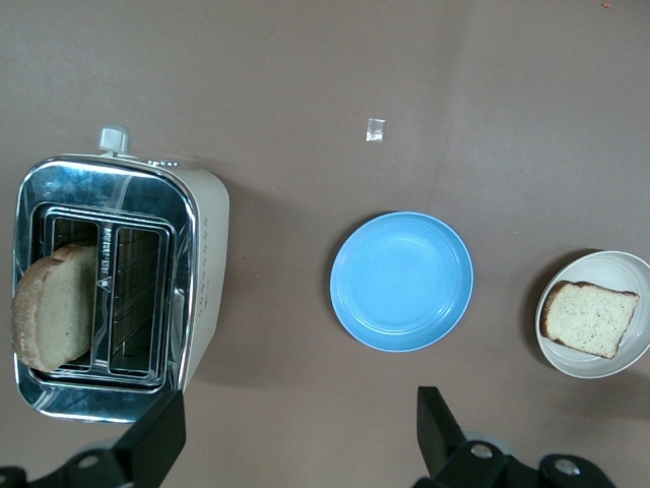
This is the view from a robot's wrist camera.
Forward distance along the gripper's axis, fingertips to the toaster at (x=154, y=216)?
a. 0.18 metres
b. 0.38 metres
a
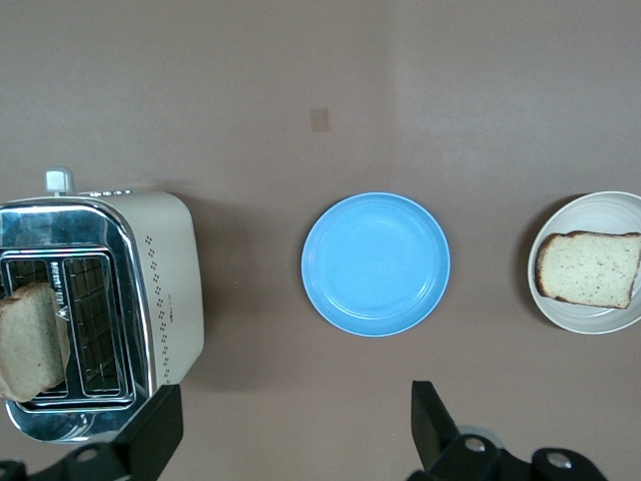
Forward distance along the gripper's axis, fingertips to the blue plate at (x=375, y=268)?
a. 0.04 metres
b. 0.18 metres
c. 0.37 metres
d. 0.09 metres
c
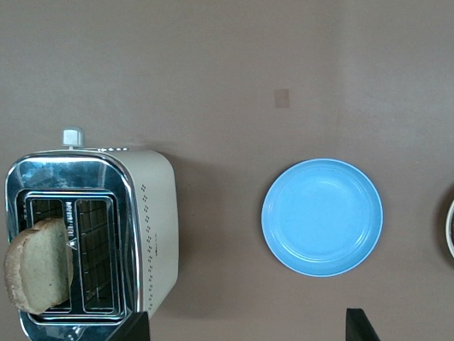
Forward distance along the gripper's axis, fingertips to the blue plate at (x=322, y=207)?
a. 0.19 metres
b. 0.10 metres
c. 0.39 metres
c
